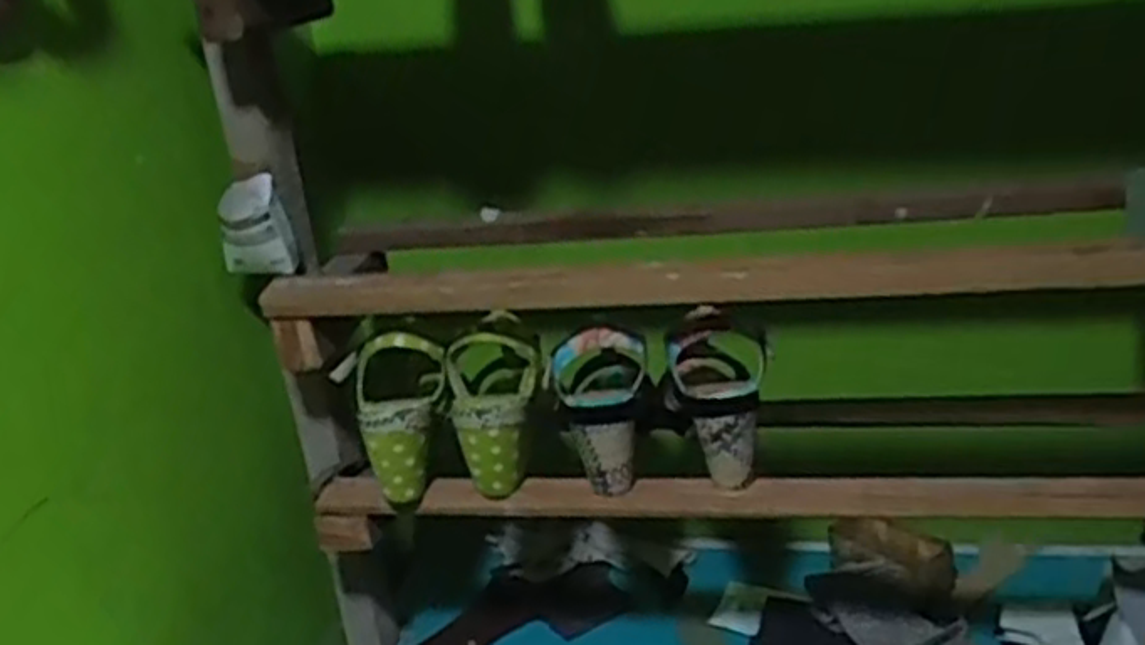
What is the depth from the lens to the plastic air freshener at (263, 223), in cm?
87.5
